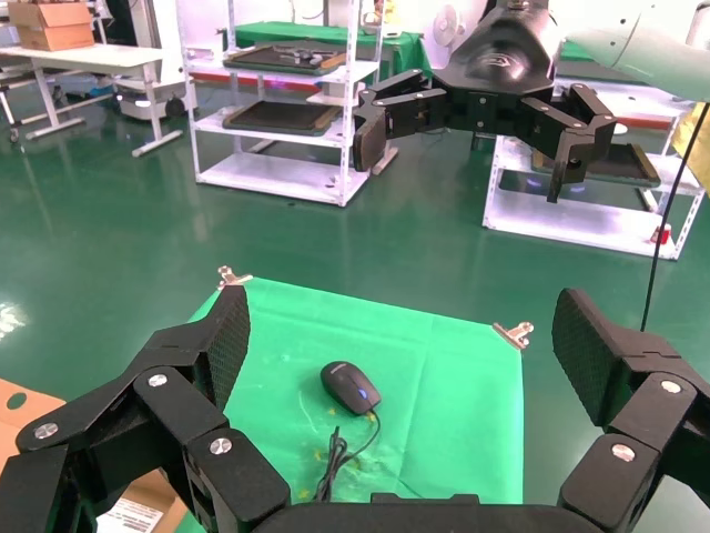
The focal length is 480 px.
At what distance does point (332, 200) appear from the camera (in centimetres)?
318.5

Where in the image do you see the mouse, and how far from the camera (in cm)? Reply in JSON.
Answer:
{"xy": [350, 386], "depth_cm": 85.8}

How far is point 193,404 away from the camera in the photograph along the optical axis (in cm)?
9.9

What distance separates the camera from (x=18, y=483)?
8.2cm

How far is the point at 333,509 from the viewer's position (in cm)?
7.3

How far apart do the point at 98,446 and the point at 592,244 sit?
3.105 metres

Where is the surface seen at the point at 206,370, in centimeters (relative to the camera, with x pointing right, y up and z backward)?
(-3.7, -2.6, -12.3)

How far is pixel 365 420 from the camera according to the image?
2.728 ft

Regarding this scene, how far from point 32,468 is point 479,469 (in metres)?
0.771

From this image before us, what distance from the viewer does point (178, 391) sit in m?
0.103

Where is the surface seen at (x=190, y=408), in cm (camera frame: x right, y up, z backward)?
(-3.3, -2.9, -9.8)

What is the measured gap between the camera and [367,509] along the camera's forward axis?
0.237 feet

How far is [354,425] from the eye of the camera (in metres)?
0.822
